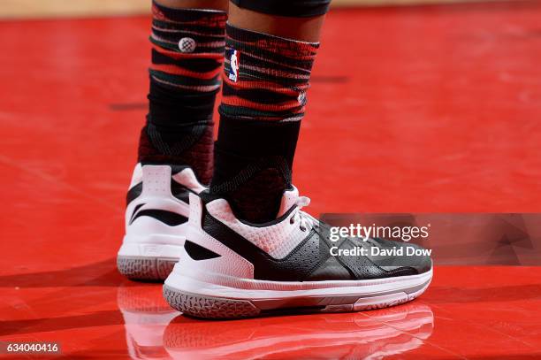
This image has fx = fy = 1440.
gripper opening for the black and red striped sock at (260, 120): 0.1 m
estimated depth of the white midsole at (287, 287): 1.7 m
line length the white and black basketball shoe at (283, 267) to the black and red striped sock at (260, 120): 0.2 m
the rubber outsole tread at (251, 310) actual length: 0.3 m
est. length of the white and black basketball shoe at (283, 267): 0.3 m
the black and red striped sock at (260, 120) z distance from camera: 1.7 m
